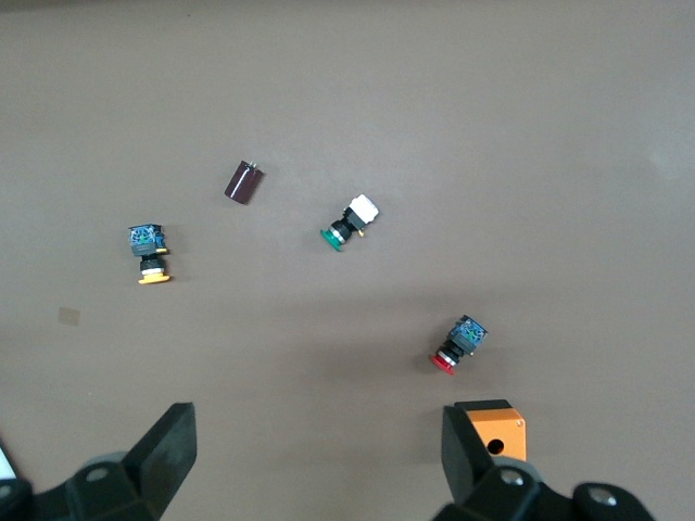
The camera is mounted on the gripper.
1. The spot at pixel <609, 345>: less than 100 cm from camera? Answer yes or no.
Yes
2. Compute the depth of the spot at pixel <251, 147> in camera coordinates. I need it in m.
Around 0.571 m
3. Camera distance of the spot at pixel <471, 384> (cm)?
Around 59.2 cm
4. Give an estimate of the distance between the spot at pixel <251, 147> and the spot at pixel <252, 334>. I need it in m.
Around 0.260 m
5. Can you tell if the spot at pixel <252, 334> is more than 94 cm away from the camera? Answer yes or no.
No
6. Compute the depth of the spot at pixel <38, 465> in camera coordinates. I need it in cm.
Around 61.7 cm
